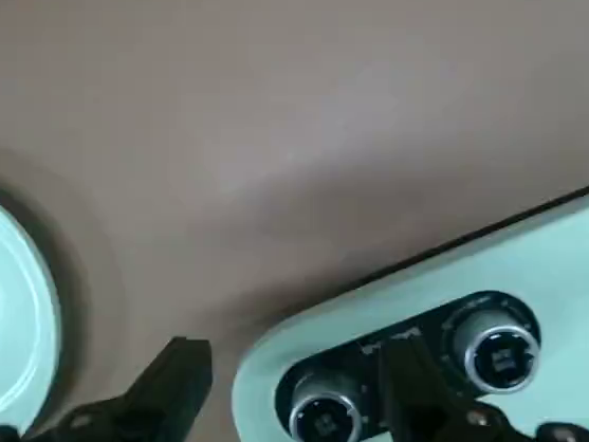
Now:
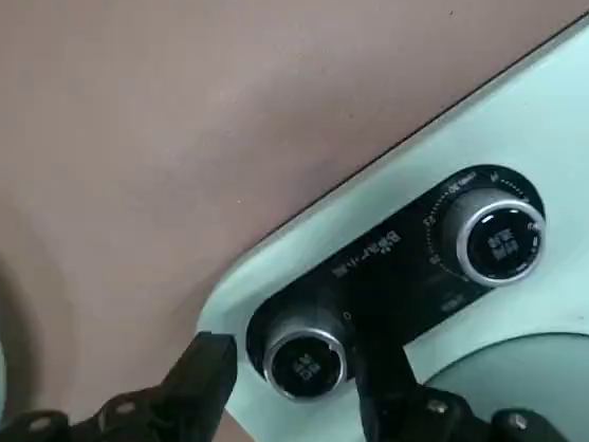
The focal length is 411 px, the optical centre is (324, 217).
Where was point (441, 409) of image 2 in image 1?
on the gripper
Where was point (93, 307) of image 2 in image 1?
[142, 328]
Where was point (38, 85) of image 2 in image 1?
[157, 142]
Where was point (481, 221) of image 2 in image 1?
[489, 337]
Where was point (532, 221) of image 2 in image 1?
[529, 347]
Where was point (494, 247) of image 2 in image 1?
[495, 361]
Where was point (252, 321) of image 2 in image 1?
[284, 378]
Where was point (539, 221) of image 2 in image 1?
[535, 349]
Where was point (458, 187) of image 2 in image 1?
[474, 305]
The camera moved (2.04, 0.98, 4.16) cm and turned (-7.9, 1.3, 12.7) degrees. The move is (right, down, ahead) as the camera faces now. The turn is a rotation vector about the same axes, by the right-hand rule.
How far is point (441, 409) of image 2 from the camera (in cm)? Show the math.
Same point in image 1: it moves with the camera, so can't triangulate
Depth: about 9.8 cm
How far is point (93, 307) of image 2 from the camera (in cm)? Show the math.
Same point in image 1: (142, 328)
Lens distortion: small
With the camera's turn undone = (142, 328) rotated by (7.9, -1.3, -12.7) degrees = (159, 307)
Shift in x = 159 - 93 = 66 px
Pixels from centre = 159 - 324 = -165 px
Depth = (focal length * move right - pixels from centre * move ahead) / shift = (411 * 2.04 - (-165) * 4.16) / 66 = (838.44 - (-686.4)) / 66 = 1524.84 / 66 = 23.1 cm
